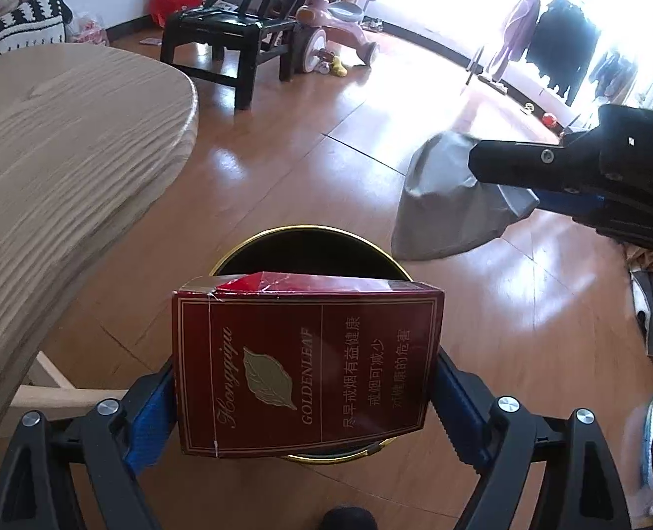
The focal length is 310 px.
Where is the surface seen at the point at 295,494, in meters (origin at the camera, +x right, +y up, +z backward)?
(-0.042, -0.368, -0.385)

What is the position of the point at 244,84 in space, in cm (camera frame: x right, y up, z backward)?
(-24.9, 56.7, -80.9)

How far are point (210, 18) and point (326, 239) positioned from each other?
3.108 ft

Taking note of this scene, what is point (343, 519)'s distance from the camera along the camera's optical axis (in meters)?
0.336

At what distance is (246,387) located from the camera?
83mm

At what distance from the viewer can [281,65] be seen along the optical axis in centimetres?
99.9

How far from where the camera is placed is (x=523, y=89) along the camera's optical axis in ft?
6.729

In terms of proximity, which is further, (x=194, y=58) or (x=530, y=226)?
(x=194, y=58)

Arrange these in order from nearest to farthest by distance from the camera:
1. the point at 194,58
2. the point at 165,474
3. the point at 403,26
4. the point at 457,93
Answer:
the point at 165,474, the point at 194,58, the point at 457,93, the point at 403,26

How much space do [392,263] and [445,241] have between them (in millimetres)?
215

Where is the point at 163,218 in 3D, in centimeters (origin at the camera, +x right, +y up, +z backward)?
(-35.2, 10.1, -59.1)

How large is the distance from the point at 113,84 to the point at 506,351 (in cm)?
82.5

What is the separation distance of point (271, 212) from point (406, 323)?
0.609 m

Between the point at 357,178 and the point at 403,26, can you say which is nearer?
the point at 357,178

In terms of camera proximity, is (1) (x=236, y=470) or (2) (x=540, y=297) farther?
(2) (x=540, y=297)

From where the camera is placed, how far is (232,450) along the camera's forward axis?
0.080 metres

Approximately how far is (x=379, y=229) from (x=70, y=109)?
0.680m

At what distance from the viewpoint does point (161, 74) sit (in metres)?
0.134

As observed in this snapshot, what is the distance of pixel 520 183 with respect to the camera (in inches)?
3.90

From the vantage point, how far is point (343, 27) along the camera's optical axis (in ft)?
3.647

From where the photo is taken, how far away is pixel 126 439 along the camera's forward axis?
5.8 centimetres

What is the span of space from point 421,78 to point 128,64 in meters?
1.894

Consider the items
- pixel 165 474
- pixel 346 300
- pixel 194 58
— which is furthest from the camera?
pixel 194 58
